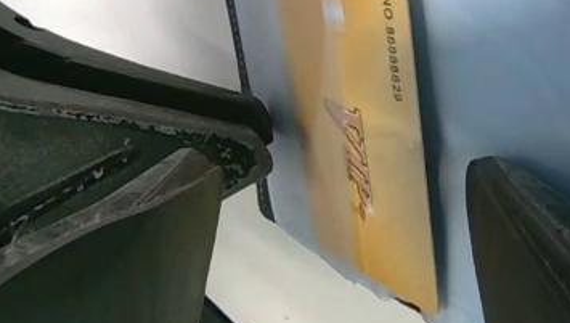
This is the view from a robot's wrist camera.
Checking: how far is the gold credit card at (360, 137) from my camera right now? Tell me briefly. It's about 180 mm away.
how far is the surface at (384, 180) from the gold credit card at (360, 137) in real life
Tell me briefly. My estimate is 13 mm.
What distance is there between the surface at (212, 114) and the surface at (329, 98)? Tell me briefly. ~40 mm
How far is the surface at (448, 172) located from the surface at (291, 172)? Tell me briefly. My estimate is 72 mm.
The surface at (10, 98) and the surface at (543, 4): distance? Tell me briefly. I'd say 127 mm.
